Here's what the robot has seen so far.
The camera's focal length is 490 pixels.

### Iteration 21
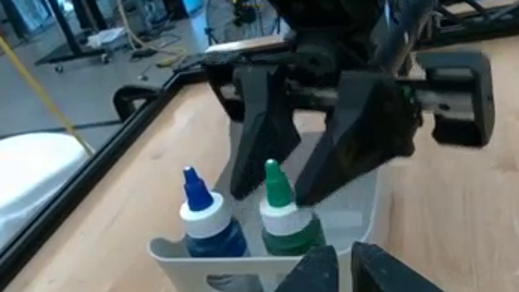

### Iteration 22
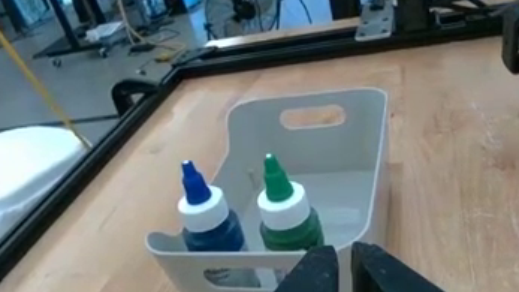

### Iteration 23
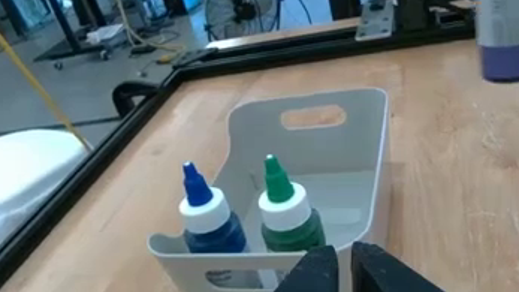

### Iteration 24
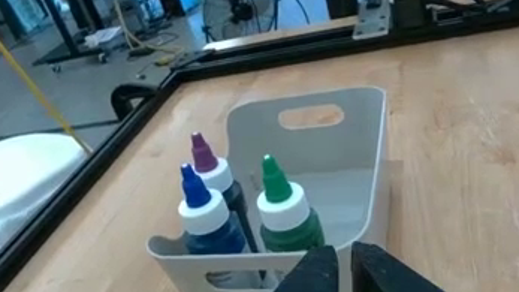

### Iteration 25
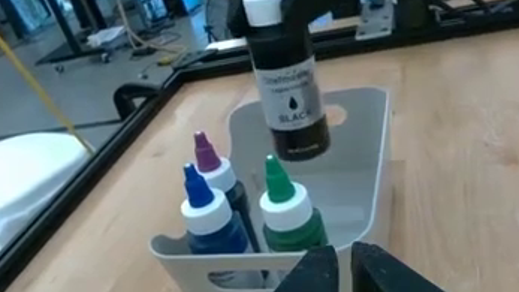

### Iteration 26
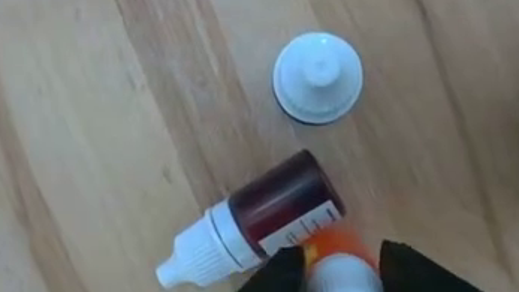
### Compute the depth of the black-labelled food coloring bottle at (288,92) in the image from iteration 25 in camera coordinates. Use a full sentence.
In camera coordinates, the black-labelled food coloring bottle at (288,92) in the image from iteration 25 has a depth of 10.4 in.

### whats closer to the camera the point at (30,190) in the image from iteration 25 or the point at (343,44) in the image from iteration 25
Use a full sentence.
Of the point at (30,190) in the image from iteration 25 and the point at (343,44) in the image from iteration 25, the shallower in depth is the point at (343,44) in the image from iteration 25.

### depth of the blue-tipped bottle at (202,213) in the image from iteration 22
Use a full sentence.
From the lens, the blue-tipped bottle at (202,213) in the image from iteration 22 is about 11.0 in away.

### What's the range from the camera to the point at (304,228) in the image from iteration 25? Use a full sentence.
From the look of it, the point at (304,228) in the image from iteration 25 is 10.3 in from the camera.

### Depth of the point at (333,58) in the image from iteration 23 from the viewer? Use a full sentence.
The point at (333,58) in the image from iteration 23 is at a depth of 29.2 in.

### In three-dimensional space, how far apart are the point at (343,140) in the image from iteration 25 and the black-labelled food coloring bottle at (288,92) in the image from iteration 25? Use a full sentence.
The point at (343,140) in the image from iteration 25 and the black-labelled food coloring bottle at (288,92) in the image from iteration 25 sit about 7.2 in from each other.

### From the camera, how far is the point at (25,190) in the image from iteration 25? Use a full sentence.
The point at (25,190) in the image from iteration 25 is at a depth of 48.7 in.

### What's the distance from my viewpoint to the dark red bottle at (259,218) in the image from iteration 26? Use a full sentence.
The scene depth at the dark red bottle at (259,218) in the image from iteration 26 is 4.3 in.

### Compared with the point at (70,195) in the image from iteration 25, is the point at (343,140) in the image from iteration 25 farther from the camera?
Nope

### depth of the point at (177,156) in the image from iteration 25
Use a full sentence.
Along the camera's viewing axis, the point at (177,156) in the image from iteration 25 is 23.6 in out.

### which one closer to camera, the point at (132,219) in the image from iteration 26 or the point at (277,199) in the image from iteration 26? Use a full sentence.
The nearer to the camera, of the point at (132,219) in the image from iteration 26 and the point at (277,199) in the image from iteration 26, is the point at (277,199) in the image from iteration 26.

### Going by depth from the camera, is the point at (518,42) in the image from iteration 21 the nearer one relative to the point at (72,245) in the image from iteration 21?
Nope

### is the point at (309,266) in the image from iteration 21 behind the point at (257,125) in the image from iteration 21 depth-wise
Nope

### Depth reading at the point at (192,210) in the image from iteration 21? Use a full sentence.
From the look of it, the point at (192,210) in the image from iteration 21 is 11.2 in from the camera.

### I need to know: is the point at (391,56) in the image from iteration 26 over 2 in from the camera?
Yep

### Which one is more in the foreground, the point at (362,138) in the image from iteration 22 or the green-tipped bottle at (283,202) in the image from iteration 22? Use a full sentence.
Between the point at (362,138) in the image from iteration 22 and the green-tipped bottle at (283,202) in the image from iteration 22, the lens is nearest to the green-tipped bottle at (283,202) in the image from iteration 22.

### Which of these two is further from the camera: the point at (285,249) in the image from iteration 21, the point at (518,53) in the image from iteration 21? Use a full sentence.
Ranking the point at (285,249) in the image from iteration 21 and the point at (518,53) in the image from iteration 21 by depth, the farther comes out as the point at (518,53) in the image from iteration 21.

